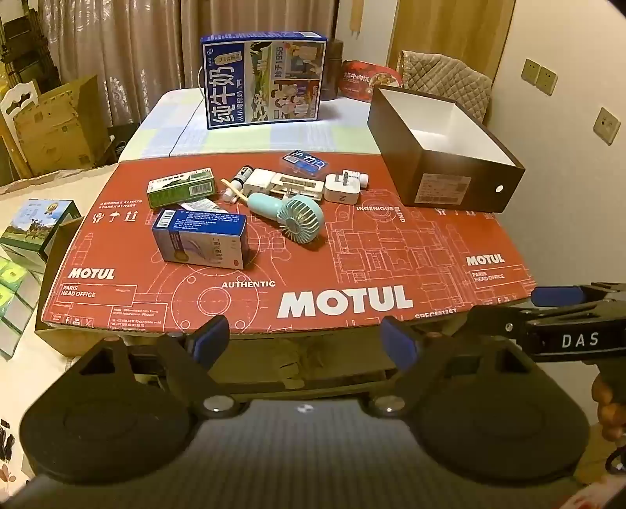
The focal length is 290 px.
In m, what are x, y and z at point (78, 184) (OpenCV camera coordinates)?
(-0.912, -0.257, 0.892)

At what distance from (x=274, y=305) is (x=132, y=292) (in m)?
0.191

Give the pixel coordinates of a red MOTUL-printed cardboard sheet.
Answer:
(352,251)

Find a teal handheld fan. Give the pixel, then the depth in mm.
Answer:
[290, 212], 387 mm

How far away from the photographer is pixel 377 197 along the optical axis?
1.664 feet

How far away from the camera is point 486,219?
496mm

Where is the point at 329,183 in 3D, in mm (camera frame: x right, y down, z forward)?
(40, -109, 478)

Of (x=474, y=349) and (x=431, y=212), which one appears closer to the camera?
(x=474, y=349)

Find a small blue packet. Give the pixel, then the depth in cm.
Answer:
(304, 161), 51.1 cm

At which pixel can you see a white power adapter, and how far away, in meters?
[344,188], 0.472 meters

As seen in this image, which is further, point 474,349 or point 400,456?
point 474,349

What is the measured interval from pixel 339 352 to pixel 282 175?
1.521 feet

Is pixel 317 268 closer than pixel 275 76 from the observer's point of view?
Yes

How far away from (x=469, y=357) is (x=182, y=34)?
180.8cm

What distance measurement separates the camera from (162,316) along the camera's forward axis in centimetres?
31.9

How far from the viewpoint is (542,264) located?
31.48 inches

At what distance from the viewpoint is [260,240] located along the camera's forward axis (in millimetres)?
416

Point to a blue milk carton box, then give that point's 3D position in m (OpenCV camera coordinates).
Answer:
(264, 80), at (-0.091, -0.378, 0.577)

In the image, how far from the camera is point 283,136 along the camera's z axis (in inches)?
24.72

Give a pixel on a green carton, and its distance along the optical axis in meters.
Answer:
(182, 188), 0.431 meters

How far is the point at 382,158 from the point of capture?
0.602 m

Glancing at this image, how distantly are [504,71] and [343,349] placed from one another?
119.5 cm

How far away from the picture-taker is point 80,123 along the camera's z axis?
0.887 metres
